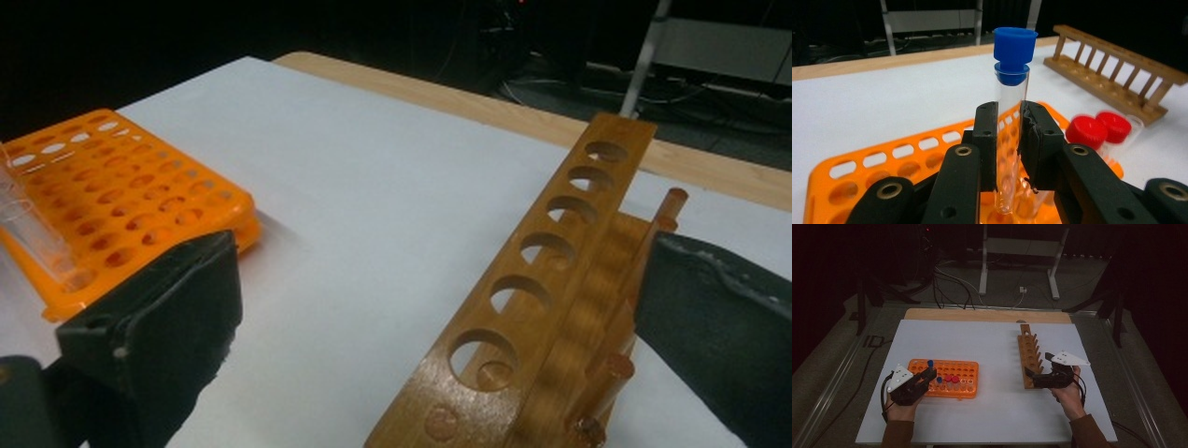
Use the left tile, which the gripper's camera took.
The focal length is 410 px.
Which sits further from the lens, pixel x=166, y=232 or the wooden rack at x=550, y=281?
pixel x=166, y=232
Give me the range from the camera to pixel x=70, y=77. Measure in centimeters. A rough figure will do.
89 cm
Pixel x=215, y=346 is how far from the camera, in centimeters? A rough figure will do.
8 cm
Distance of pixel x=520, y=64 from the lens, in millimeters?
1997 mm
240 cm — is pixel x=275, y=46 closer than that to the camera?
yes
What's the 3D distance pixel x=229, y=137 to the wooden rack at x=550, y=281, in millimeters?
381 mm
